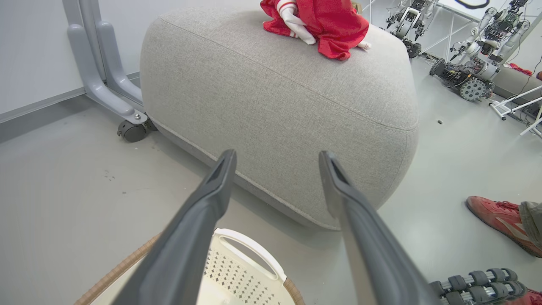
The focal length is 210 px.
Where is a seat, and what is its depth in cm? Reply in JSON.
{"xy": [275, 93], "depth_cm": 31.4}
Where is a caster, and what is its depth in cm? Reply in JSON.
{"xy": [131, 129], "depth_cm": 52.8}
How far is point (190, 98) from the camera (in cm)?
37.9
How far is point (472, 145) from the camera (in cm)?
112.9
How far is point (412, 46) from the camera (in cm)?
247.9
